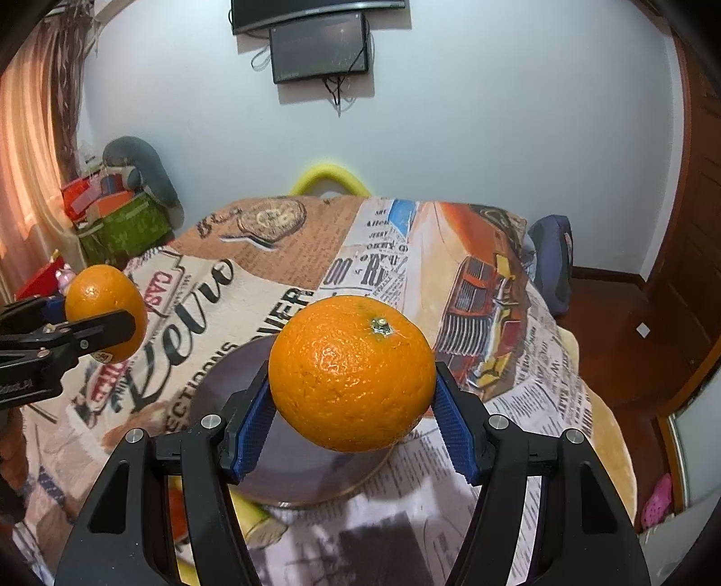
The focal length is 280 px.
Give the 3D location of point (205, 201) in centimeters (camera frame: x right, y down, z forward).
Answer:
(-80.8, -53.4, 131.4)

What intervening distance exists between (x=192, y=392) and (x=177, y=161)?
1.472 meters

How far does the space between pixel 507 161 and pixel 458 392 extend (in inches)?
50.92

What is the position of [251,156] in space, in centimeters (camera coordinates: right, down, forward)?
(-48.1, -67.9, 114.7)

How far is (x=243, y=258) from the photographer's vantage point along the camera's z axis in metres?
0.419

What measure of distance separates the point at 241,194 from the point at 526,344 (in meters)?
1.391

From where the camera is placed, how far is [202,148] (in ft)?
3.682

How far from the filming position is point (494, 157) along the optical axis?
1.003m

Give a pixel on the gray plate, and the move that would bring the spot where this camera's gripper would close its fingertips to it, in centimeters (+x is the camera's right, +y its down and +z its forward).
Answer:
(288, 469), offset (-5.2, 9.9, 6.0)

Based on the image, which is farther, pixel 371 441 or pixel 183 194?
pixel 183 194

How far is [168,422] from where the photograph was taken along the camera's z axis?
0.218 metres

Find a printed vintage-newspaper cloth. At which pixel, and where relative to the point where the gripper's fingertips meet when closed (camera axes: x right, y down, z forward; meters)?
(288, 271), offset (-0.099, -0.079, 0.289)

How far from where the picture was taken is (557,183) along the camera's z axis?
0.990 metres

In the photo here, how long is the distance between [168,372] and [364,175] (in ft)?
3.705

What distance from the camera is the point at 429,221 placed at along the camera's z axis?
44.0cm

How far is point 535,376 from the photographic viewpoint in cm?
23.7

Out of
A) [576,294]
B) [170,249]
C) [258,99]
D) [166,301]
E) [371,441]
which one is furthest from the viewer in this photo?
[576,294]

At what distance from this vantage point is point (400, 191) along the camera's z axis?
1185 millimetres

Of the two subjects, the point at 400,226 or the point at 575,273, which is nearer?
the point at 400,226
